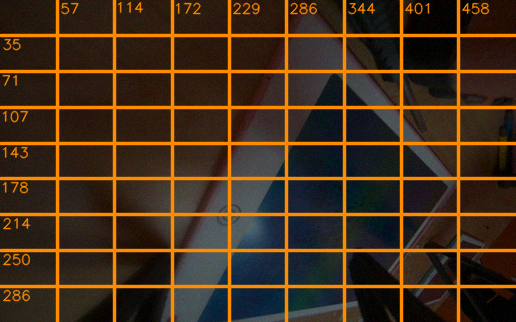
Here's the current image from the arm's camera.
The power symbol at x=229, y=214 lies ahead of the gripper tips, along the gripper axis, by 1 cm.
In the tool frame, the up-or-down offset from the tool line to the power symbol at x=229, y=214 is 2 cm up.
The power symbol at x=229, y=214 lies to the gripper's left.
